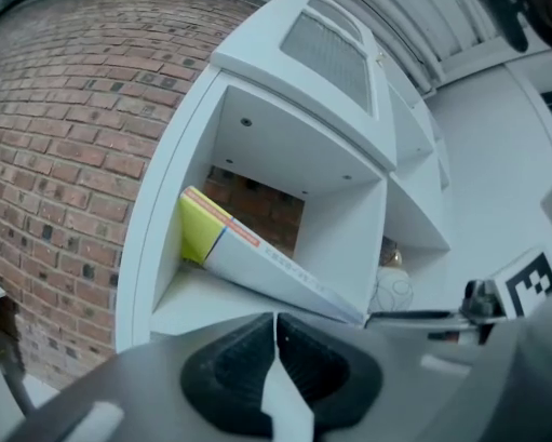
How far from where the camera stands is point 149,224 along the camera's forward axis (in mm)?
106

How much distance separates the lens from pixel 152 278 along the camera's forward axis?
10.4 cm

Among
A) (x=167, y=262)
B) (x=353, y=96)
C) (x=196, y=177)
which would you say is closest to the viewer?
(x=167, y=262)

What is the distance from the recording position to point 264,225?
0.470 m

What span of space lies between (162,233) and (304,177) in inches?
10.57

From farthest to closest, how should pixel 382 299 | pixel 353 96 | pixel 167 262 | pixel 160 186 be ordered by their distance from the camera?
pixel 382 299
pixel 353 96
pixel 167 262
pixel 160 186

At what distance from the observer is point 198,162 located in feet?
0.542

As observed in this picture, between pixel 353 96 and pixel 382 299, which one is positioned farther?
pixel 382 299

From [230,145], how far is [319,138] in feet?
0.473

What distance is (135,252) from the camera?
0.099m

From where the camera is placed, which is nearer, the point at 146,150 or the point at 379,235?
the point at 379,235

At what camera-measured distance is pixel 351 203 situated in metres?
0.291

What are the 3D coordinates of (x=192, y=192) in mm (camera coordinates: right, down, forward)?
(-75, -26, 137)

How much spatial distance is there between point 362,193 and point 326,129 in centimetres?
13.8

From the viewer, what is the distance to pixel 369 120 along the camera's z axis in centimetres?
21.0

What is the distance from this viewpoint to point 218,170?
1.391 feet

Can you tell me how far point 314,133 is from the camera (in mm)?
191

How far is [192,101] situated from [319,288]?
223 mm

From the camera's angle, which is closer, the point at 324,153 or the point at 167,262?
the point at 167,262

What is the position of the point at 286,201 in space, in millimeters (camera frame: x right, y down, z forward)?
(34, -61, 506)

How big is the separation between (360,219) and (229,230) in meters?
0.222

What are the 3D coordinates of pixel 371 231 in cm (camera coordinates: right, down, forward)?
(15.1, 1.6, 23.8)

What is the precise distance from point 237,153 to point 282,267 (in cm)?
22.1
